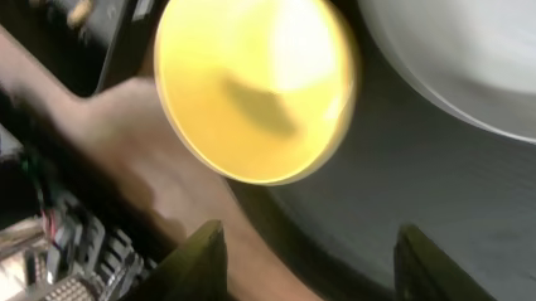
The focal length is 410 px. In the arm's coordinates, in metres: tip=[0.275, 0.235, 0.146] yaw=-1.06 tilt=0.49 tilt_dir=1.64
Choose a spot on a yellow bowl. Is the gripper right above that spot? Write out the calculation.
Yellow bowl: at (255, 61)
Going straight down, the gripper lands at: (424, 101)
Gap right in the picture: about -0.109 m
Gap up in the picture: about 0.015 m
Picture right, in the arm's axes = (cos(yaw), sin(yaw)) = (cos(-1.06), sin(-1.06)) = (0.489, -0.872)
Picture up, in the arm's axes = (-sin(yaw), cos(yaw)) = (0.872, 0.489)
Move = gap right * picture right + gap up * picture up = -0.109 * (0.489, -0.872) + 0.015 * (0.872, 0.489) = (-0.040, 0.102) m
Goal = tip + move = (0.275, 0.235) + (-0.040, 0.102) = (0.235, 0.337) m
Length of the move = sqrt((-0.040)^2 + 0.102^2) = 0.110 m
Lined up (within 0.02 m)? 0.110 >= 0.02, so no
